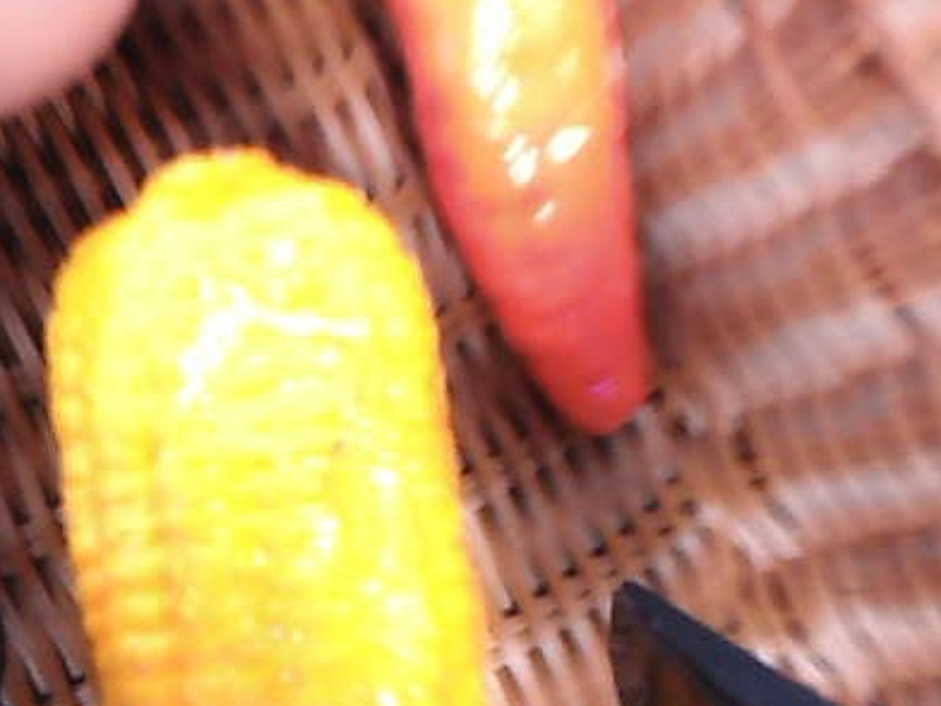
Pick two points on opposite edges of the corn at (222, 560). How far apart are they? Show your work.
True size ≈ 4.7 cm
Endpoints: (75, 581), (465, 526)
Apparent size = √((465 - 75)² + (581 - 526)²) = 394 px
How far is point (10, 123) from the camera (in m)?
0.17
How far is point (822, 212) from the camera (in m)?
0.14
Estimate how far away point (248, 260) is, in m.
0.12
